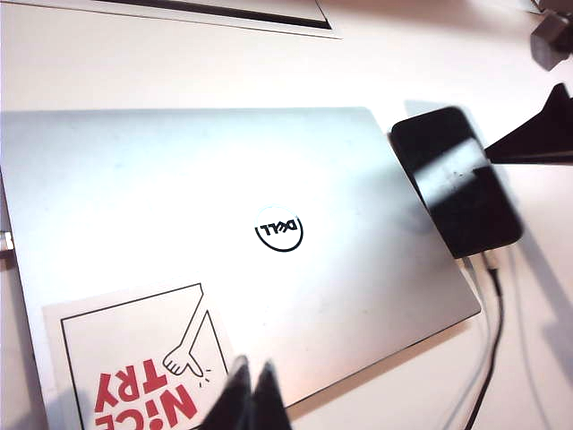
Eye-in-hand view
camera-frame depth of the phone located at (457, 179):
0.438 m
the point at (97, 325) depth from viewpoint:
0.220 m
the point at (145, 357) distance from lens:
0.223 m
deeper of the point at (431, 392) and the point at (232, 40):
the point at (232, 40)
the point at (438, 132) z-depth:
0.469 m
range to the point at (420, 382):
0.314 m
